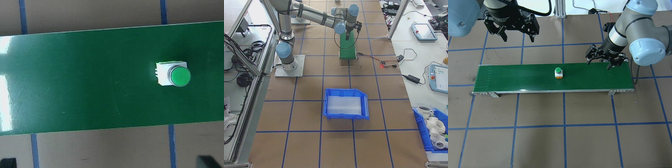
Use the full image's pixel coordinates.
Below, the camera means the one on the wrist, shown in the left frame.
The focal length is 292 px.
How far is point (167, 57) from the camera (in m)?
0.434
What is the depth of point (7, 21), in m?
0.503
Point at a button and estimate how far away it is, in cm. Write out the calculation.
Pixel: (174, 75)
Opposite edges: (170, 76), (190, 76)
Size in the image = 190 - 170 = 20 px
Real size ≈ 2.6 cm
Distance = focal length · real size / size in the image = 292 · 2.6 / 20 = 38.0 cm
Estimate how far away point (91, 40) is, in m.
0.434
